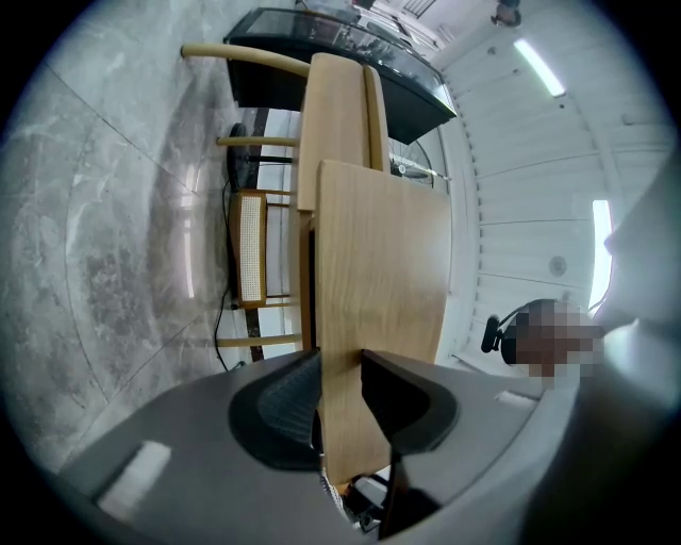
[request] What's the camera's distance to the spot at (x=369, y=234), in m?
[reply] approx. 0.102 m
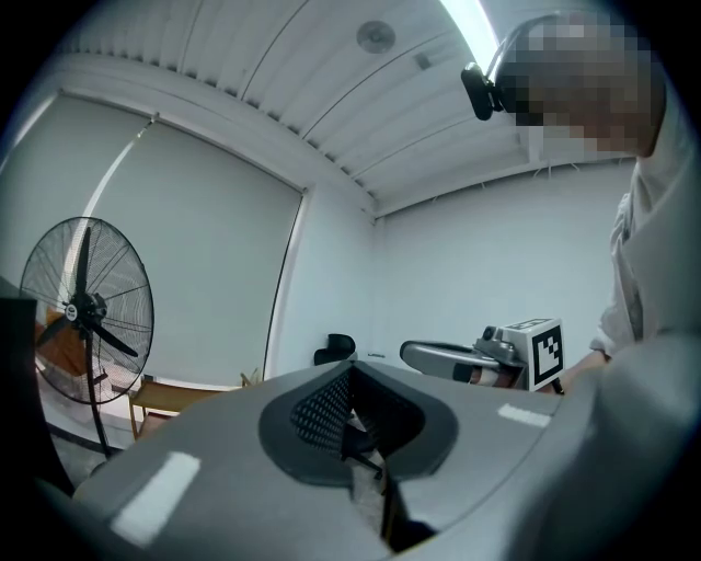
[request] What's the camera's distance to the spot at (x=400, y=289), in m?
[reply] approx. 1.741 m
